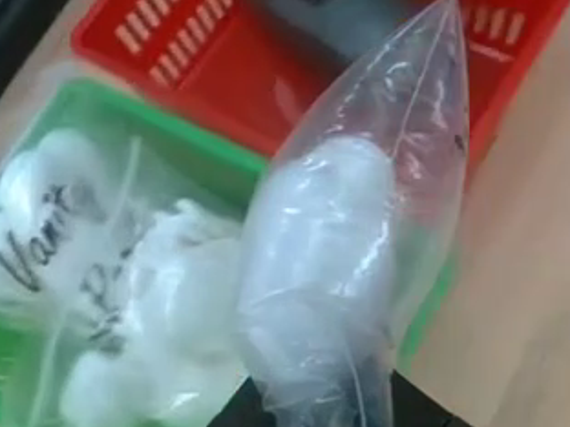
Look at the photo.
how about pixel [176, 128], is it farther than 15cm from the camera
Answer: yes
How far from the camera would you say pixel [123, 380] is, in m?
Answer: 0.171
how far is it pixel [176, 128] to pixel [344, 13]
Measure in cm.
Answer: 7.4
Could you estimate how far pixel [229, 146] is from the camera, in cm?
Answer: 19.5
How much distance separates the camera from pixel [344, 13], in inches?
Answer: 8.6
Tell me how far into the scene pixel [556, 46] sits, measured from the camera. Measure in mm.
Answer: 246
